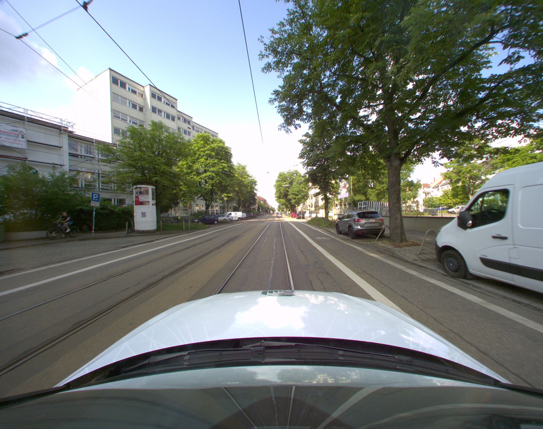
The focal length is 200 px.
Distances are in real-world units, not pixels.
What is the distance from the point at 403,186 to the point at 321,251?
40.4 m

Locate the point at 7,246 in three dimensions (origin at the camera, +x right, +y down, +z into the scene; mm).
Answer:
(-13858, 1700, 10504)

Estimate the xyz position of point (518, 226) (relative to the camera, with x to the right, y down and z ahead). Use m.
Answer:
(4.20, 0.23, 3.51)

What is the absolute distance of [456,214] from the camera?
4771 mm

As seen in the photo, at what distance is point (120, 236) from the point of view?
15.4m

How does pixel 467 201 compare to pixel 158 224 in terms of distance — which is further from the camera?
pixel 158 224

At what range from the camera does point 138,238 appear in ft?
48.5

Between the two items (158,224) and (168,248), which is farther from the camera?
(158,224)

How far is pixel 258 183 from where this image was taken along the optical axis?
6070 centimetres

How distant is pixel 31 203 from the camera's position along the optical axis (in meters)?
12.7

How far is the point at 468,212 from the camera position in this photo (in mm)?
4434

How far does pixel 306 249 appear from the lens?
8.65m

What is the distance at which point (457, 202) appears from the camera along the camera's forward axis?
460cm

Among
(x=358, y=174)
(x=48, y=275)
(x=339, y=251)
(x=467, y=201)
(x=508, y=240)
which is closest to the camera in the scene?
(x=508, y=240)

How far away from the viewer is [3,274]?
6.02 m

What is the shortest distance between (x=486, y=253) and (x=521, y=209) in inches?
40.3

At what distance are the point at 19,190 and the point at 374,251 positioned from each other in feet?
66.8

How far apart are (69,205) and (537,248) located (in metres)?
21.4

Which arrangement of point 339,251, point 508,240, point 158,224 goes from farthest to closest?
point 158,224
point 339,251
point 508,240

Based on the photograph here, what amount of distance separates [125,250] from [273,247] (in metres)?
7.39

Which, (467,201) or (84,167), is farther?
(84,167)

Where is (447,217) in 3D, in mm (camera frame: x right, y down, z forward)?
(4418, 106, 5198)

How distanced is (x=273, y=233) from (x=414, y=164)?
1029 centimetres
